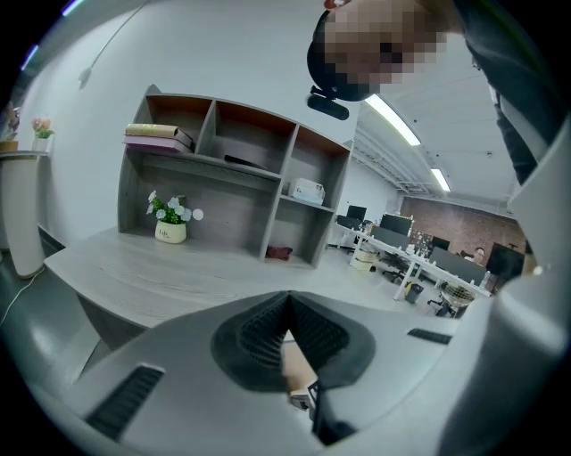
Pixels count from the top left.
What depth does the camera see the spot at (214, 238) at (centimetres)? 54.6 cm
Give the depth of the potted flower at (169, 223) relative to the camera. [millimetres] 405 mm
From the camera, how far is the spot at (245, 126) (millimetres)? 455 mm
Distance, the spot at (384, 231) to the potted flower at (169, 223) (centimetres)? 277.7 cm
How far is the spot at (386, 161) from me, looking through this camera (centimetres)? 299.3 cm
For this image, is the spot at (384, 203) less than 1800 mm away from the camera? no
